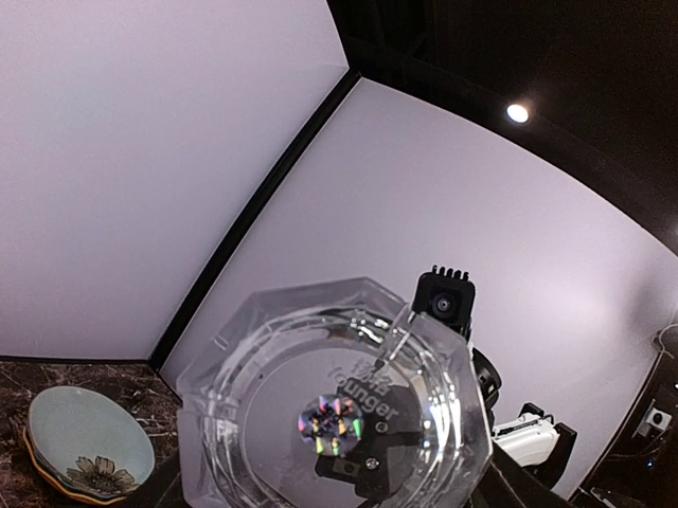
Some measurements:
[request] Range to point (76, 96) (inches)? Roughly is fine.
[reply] 16in.
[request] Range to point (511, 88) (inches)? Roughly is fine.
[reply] 89in.
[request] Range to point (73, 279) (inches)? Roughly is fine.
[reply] 22in.
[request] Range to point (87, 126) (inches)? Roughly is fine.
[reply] 17in.
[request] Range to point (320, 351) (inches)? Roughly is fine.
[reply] 3in.
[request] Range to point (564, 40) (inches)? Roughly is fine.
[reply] 64in.
